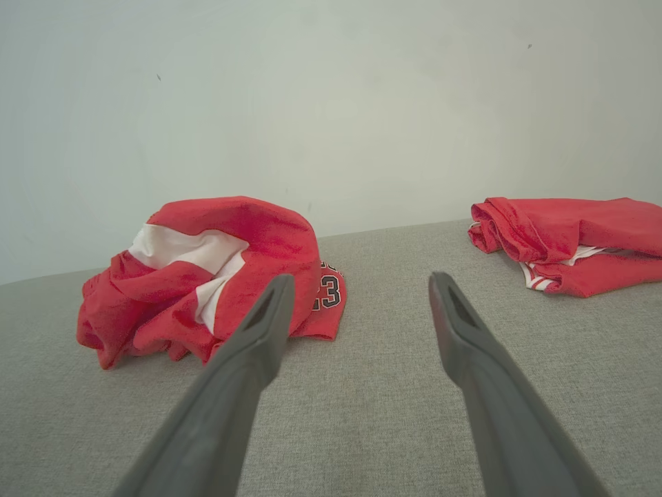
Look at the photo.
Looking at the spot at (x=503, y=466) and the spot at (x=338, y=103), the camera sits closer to the spot at (x=503, y=466).
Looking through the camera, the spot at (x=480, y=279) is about 29.8 cm away.
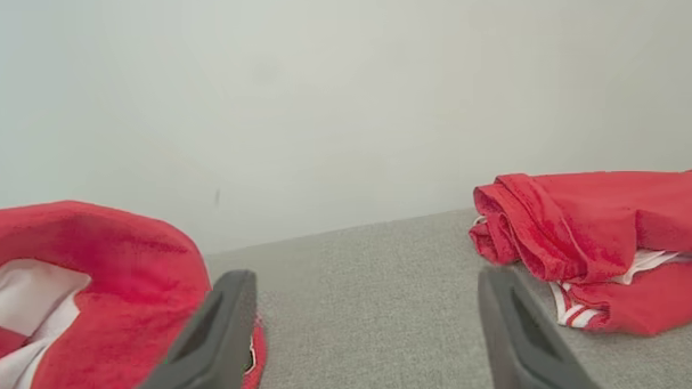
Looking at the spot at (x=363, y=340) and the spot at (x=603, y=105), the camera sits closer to the spot at (x=363, y=340).
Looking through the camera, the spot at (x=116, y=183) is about 62.5 cm away.
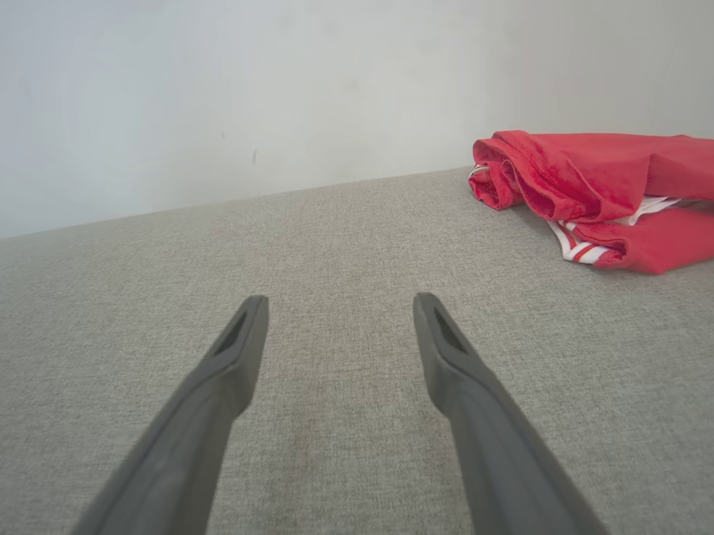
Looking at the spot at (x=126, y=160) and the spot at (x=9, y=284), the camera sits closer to the spot at (x=9, y=284).
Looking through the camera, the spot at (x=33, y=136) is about 49.5 cm away.
